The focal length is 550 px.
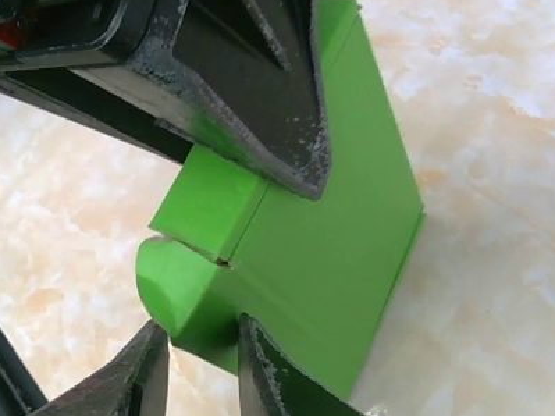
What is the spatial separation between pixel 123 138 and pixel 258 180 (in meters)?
0.04

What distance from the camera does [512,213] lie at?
0.821 ft

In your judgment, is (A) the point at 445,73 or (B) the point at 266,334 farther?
(A) the point at 445,73

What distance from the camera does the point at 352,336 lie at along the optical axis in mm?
211

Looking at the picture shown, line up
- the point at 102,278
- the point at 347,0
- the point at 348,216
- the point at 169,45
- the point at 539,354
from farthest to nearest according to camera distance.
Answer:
the point at 102,278, the point at 539,354, the point at 348,216, the point at 347,0, the point at 169,45

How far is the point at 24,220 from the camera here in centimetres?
32.3

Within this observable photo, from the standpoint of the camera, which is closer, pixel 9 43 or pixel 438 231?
pixel 9 43

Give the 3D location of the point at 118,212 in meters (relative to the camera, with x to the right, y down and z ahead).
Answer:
(-0.091, 0.002, 0.306)

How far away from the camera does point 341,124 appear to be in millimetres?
164

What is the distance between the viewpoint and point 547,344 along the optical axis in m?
0.22

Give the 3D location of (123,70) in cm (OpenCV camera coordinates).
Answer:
(-2.3, -2.1, 8.1)

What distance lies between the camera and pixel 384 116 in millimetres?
187

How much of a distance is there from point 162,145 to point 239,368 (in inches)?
2.45

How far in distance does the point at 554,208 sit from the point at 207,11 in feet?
0.64

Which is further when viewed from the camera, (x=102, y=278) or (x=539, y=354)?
(x=102, y=278)

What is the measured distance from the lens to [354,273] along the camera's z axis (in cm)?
19.7

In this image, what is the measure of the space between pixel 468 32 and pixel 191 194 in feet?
0.70

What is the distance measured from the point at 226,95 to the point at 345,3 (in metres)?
0.06

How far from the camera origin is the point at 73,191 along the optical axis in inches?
12.71

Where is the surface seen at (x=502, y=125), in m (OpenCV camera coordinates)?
(0.104, -0.038, 0.271)

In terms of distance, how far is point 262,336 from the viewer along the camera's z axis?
0.414 feet

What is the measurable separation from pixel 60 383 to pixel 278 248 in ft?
0.59

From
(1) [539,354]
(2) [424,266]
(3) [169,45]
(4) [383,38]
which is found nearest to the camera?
(3) [169,45]
